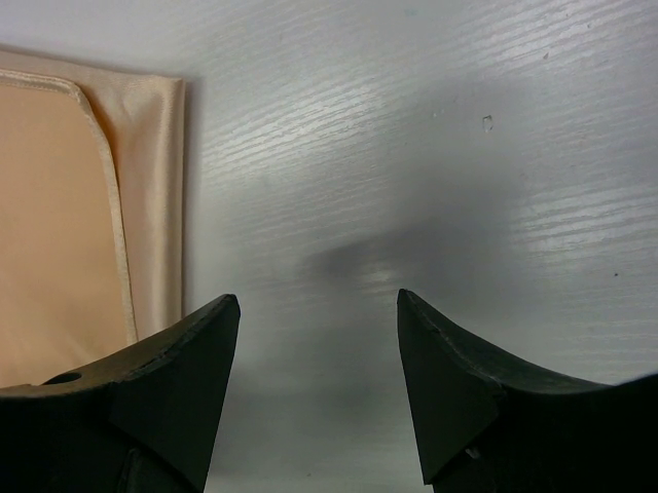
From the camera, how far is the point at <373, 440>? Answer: Roughly 20.2 cm
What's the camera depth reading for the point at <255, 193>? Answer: Roughly 17.7 cm
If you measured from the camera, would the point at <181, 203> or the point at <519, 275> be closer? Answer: The point at <519, 275>
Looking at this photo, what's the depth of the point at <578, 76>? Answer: Roughly 12.7 cm
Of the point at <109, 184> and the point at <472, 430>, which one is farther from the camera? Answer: The point at <109, 184>
